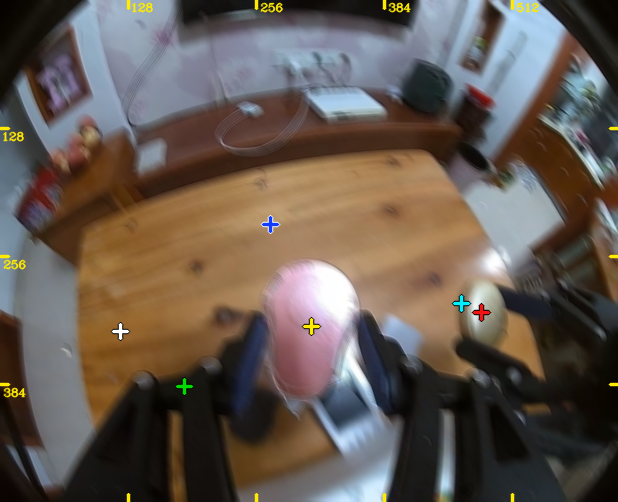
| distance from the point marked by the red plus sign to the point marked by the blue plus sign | 24.4 centimetres. |
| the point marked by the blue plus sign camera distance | 28.9 centimetres. |
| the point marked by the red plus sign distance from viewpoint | 11.9 centimetres. |
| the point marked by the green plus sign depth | 6.1 centimetres. |
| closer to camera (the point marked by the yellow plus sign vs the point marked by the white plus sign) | The point marked by the yellow plus sign. |
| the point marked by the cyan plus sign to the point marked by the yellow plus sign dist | 9.6 centimetres. |
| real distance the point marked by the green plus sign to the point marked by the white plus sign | 24.0 centimetres. |
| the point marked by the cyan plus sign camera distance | 12.5 centimetres. |
